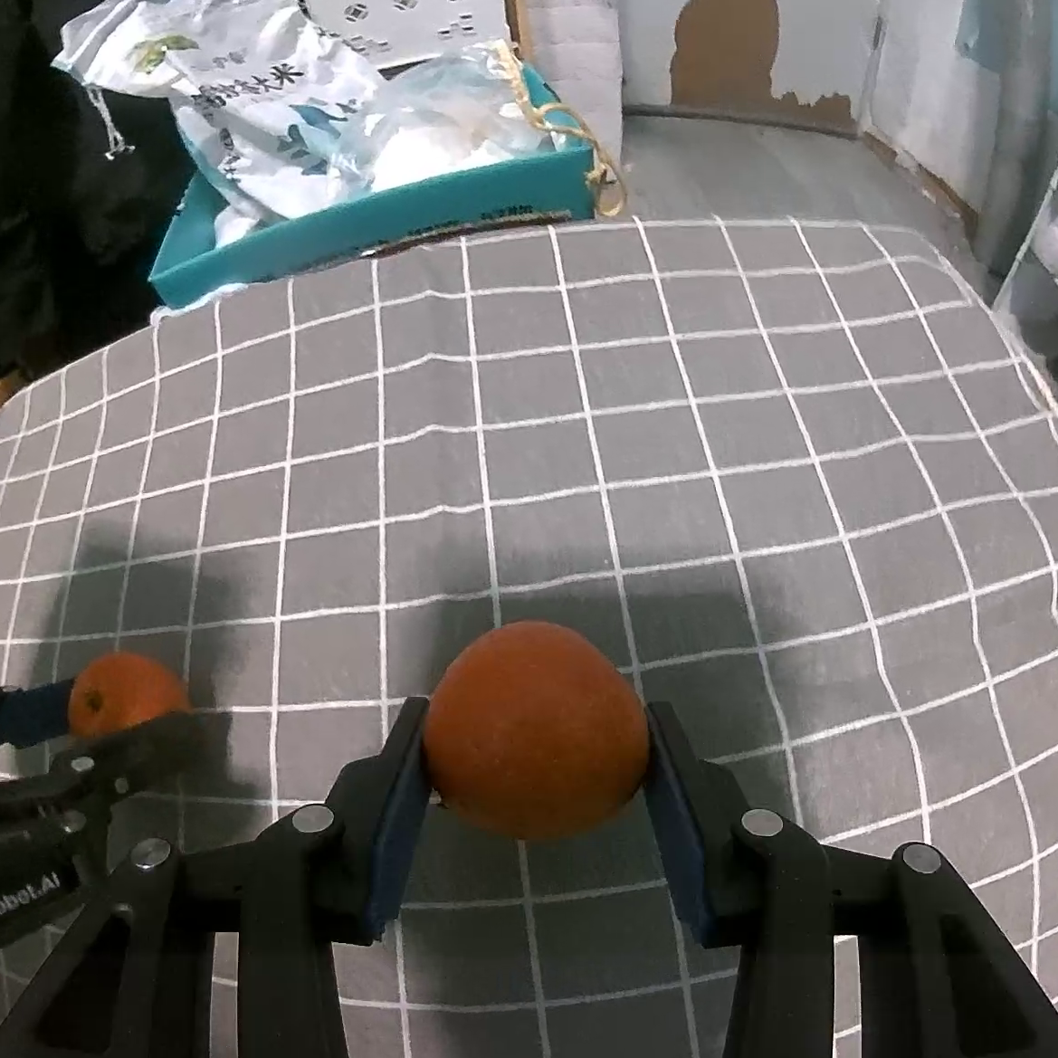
Of the two, the teal bin and the grey checked cloth, the farther is the teal bin.
A gripper closing on the orange near (x=537, y=740) needs an opening of about 4.1 cm.
The estimated depth of the orange near (x=537, y=740) from the camera is 9.1 cm.
